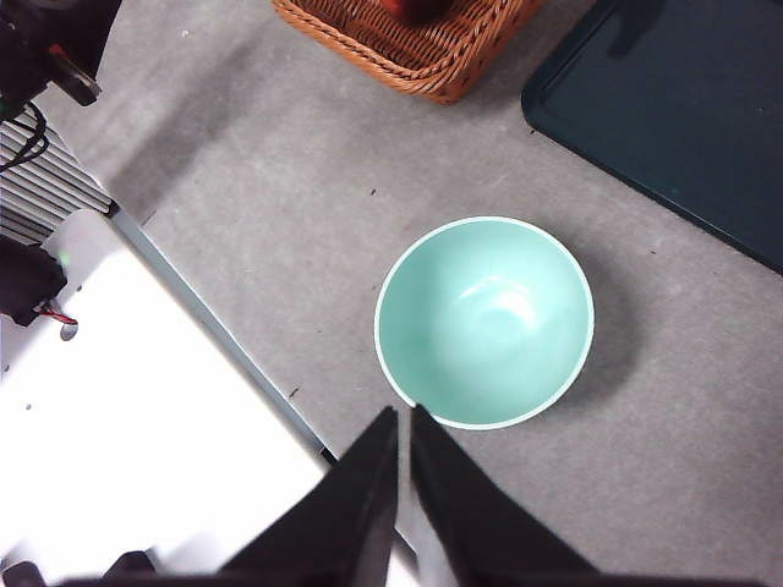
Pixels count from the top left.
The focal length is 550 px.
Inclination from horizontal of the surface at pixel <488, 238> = 74°
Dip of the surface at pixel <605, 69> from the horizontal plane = 1°
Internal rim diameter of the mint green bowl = 11.0cm
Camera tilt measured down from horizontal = 62°
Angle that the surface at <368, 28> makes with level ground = 1°
